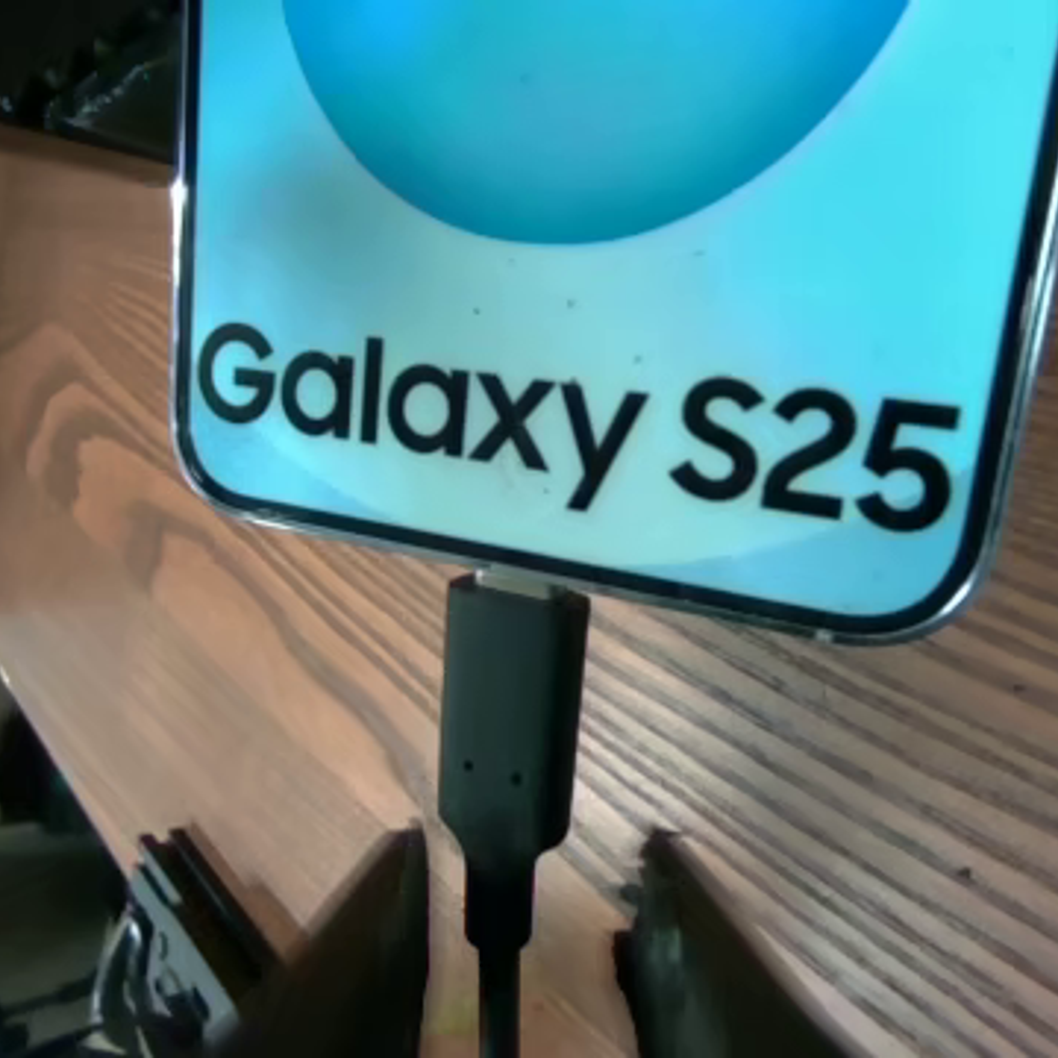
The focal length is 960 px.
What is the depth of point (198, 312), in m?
0.085
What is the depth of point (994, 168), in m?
0.060
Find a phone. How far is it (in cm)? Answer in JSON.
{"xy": [618, 248], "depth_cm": 7.0}
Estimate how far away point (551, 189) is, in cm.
7.1
